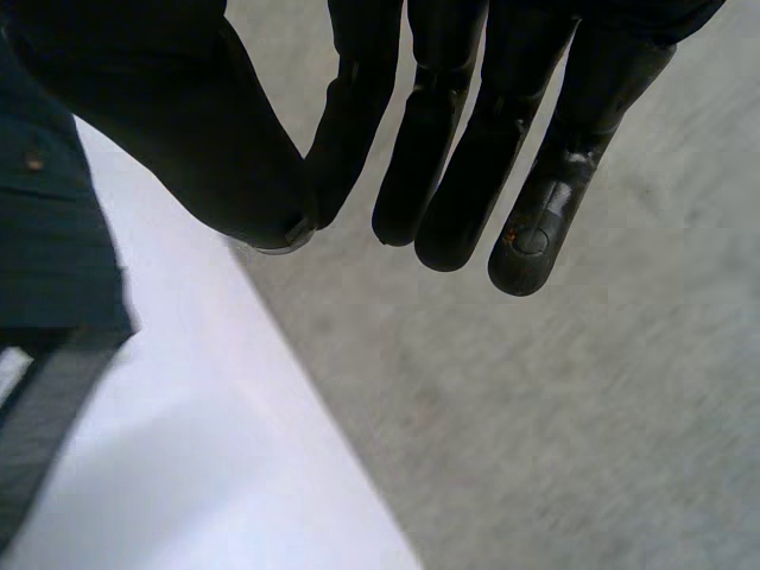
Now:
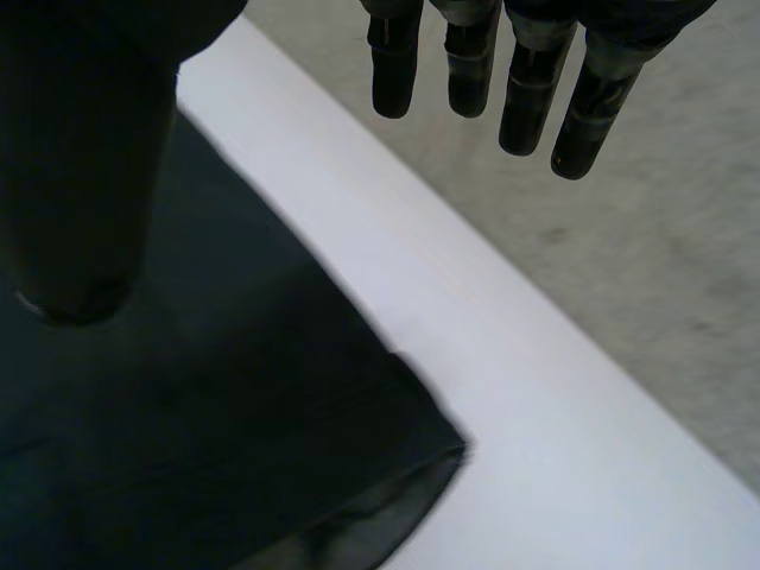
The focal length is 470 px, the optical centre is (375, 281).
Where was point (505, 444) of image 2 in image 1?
[218, 497]
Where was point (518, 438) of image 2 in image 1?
[232, 493]
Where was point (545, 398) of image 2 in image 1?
[269, 461]
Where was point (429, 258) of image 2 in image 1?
[207, 323]
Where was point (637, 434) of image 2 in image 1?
[340, 501]
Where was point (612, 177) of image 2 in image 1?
[372, 293]
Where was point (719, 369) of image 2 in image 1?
[414, 457]
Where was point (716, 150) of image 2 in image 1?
[440, 295]
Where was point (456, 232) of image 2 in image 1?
[244, 303]
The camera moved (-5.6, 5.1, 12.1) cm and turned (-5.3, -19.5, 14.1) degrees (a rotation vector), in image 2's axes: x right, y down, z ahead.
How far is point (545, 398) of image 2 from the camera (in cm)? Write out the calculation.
Match in image 1: (269, 461)
Lens distortion: small
Corrected for the turn = (269, 461) rotated by (5.3, 19.5, -14.1) degrees = (470, 412)
Shift in x = 470 - 545 = -75 px
Pixels from centre = 470 - 375 = 95 px
Depth = (focal length * move right - pixels from centre * move ahead) / shift = (470 * (-5.6) - 95 * 12.1) / (-75) = (-2632 - 1149.5) / (-75) = -3781.5 / (-75) = 50.4 cm
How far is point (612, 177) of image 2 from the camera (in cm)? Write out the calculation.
Match in image 1: (372, 293)
Lens distortion: small
Corrected for the turn = (372, 293) rotated by (5.3, 19.5, -14.1) degrees = (534, 229)
Shift in x = 534 - 612 = -78 px
Pixels from centre = 534 - 375 = 159 px
Depth = (focal length * move right - pixels from centre * move ahead) / shift = (470 * (-5.6) - 159 * 12.1) / (-78) = (-2632 - 1923.9) / (-78) = -4555.9 / (-78) = 58.4 cm
